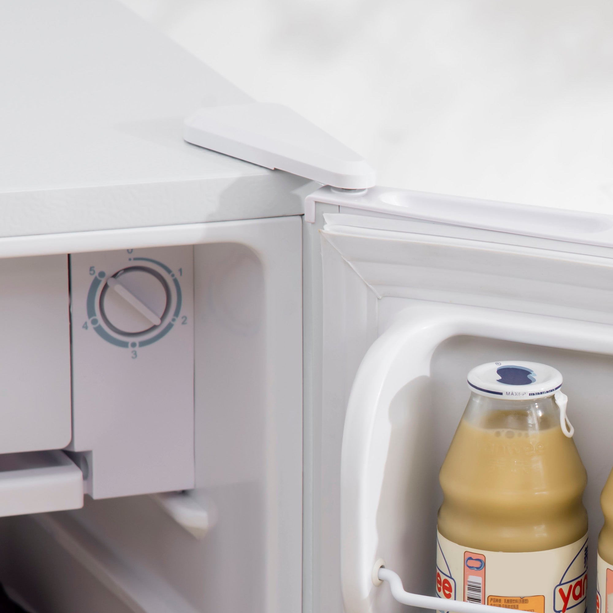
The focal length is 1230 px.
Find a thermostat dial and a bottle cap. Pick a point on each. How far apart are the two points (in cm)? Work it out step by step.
Thermostat dial: at (134, 301), depth ≈ 60.9 cm
Bottle cap: at (514, 380), depth ≈ 50.5 cm
Difference across the image ≈ 17.3 cm
Depth difference = 60.9 − 50.5 = 10.4 cm
Straight-line distance = √(difference across the image² + depth difference²) = √(17.3² + 10.4²) = 20.2 cm
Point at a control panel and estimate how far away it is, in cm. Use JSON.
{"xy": [133, 369], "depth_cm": 62.6}
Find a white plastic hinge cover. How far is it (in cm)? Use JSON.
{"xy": [279, 142], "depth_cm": 57.9}
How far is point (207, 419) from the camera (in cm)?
63.5
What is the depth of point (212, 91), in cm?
68.1
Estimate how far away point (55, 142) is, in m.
0.59
